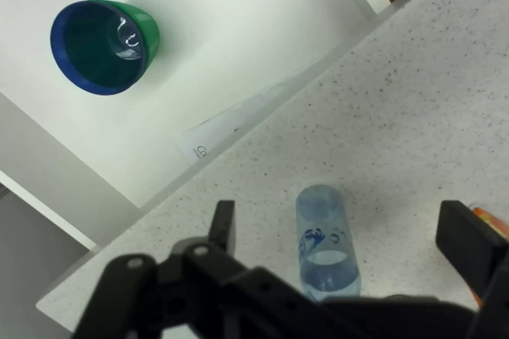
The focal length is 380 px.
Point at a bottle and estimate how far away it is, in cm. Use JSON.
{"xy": [330, 276], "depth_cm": 22.3}
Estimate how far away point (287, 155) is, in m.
0.28
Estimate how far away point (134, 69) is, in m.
0.37
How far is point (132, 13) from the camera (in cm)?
32.4
